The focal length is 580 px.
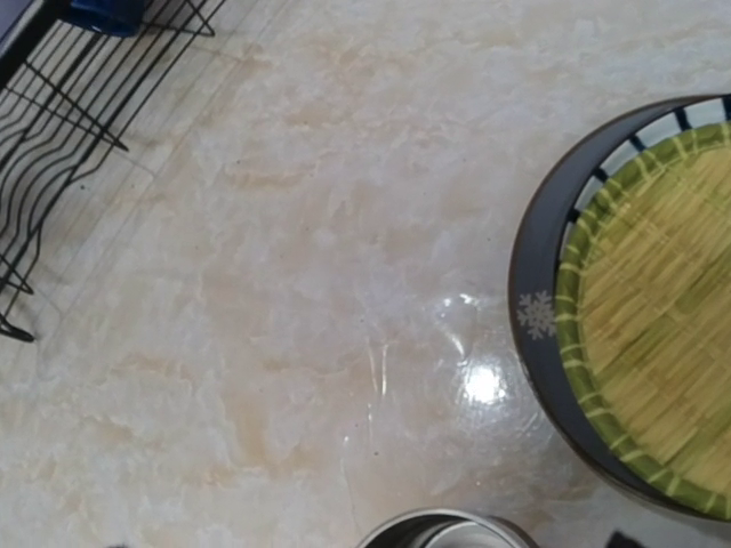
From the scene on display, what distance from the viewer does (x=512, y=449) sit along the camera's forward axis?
0.274m

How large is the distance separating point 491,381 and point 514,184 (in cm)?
11.5

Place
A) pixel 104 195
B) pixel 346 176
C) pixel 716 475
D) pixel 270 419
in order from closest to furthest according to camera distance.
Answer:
pixel 716 475 → pixel 270 419 → pixel 346 176 → pixel 104 195

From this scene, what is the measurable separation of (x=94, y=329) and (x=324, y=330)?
191 millimetres

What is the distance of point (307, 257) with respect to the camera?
361 mm

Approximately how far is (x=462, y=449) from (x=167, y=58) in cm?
42.7

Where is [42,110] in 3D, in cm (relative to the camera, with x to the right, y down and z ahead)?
(-33.5, -17.4, 55.8)

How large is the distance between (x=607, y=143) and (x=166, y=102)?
0.361 meters

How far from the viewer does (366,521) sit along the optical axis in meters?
0.287

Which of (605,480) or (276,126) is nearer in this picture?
(605,480)

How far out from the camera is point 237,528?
0.311 m

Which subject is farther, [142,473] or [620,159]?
[142,473]

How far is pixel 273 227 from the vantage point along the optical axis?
380 mm

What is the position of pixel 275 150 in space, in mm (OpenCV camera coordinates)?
(-60, -88, 406)

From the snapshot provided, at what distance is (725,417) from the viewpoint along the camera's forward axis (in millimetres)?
208

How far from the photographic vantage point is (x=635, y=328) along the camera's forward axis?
0.238 metres

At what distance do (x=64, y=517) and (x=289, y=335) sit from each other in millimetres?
208

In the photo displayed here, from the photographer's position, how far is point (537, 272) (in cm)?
28.1

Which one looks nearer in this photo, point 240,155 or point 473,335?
point 473,335

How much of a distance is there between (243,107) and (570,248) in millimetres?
283

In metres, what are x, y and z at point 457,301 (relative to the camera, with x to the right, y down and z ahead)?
(0.053, 0.015, 0.314)

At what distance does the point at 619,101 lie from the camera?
321 mm

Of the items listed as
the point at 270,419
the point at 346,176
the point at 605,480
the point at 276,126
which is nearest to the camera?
the point at 605,480
